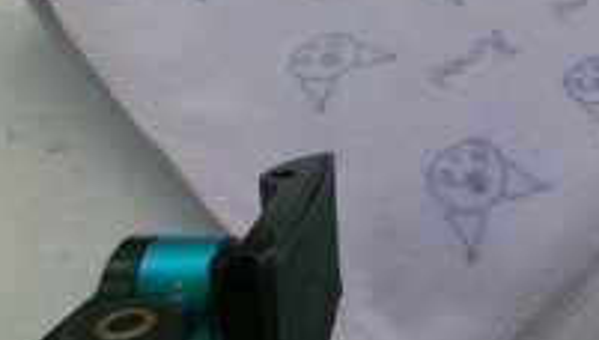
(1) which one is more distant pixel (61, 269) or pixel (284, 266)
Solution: pixel (61, 269)
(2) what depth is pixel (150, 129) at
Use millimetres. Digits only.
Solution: 174
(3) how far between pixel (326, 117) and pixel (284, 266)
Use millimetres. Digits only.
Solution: 99
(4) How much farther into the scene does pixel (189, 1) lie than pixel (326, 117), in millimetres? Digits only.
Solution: 30
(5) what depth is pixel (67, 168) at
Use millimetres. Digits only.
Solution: 188
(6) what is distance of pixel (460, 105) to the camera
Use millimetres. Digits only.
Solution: 168
